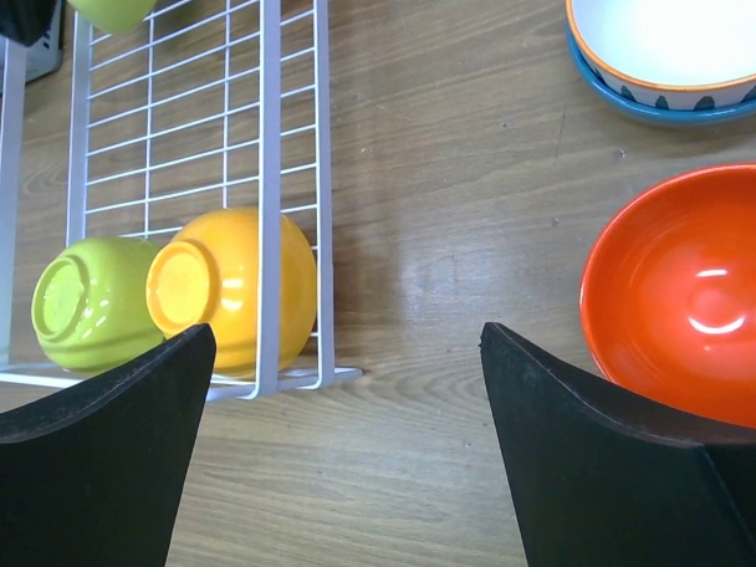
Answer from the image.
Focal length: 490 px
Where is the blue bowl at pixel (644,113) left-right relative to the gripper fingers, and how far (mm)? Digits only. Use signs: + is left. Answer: -134
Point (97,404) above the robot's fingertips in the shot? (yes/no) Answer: No
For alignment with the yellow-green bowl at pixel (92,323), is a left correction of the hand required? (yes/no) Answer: Yes
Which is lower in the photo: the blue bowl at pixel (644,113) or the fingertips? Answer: The fingertips
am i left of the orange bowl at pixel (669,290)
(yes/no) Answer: Yes
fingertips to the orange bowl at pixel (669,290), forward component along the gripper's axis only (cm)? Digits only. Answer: 5.9
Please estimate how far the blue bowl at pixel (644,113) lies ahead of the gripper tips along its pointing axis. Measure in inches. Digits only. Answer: 4.5
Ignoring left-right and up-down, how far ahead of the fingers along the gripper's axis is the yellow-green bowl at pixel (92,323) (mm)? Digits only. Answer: 99
